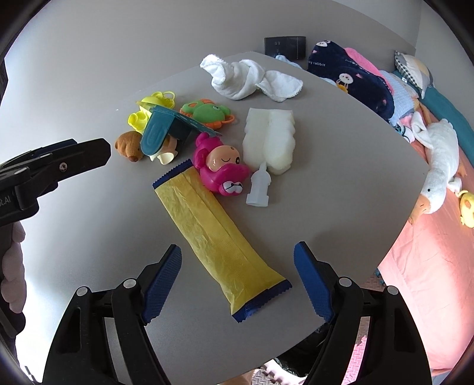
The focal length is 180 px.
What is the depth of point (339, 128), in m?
0.20
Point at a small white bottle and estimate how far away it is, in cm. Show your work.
Location: (259, 189)
Edge pixels: (251, 183), (269, 185)
Apparent size = √((269 − 251)² + (185 − 183)²) = 18 px
True size ≈ 1.5 cm
Depth = focal length × true size ÷ apparent size = 180 × 1.5 ÷ 18 = 15.0 cm
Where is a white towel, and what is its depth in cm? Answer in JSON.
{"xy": [249, 78], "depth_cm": 20.4}
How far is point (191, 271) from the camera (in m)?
0.13
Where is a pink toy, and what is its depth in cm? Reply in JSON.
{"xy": [222, 169], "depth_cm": 13.5}
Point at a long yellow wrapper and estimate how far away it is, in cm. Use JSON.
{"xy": [216, 234], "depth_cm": 13.1}
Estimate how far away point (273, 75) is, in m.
0.21
